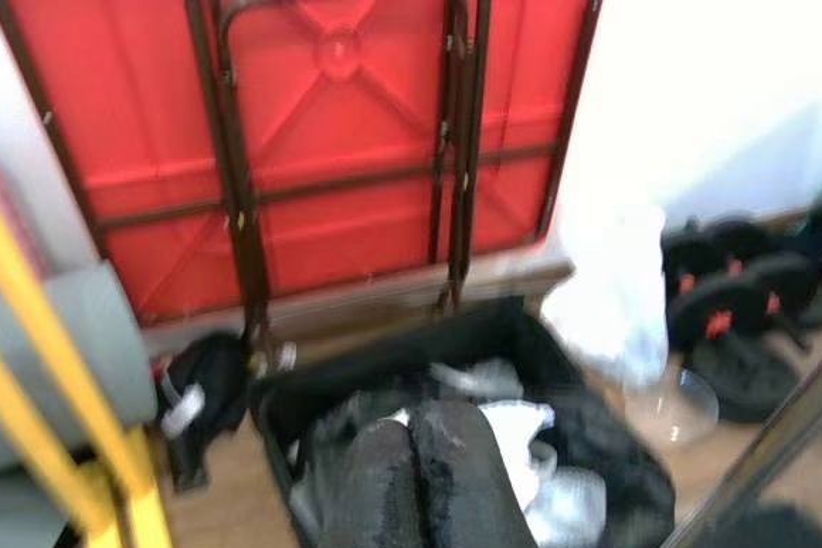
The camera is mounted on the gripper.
Does the white plastic bag at (x=604, y=312) measure wider than 8cm across? Answer in JSON. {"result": true}
Give me the range from the camera to the white plastic bag at (x=604, y=312). Give it in centimetres. Answer in JSON. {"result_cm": 110.7}
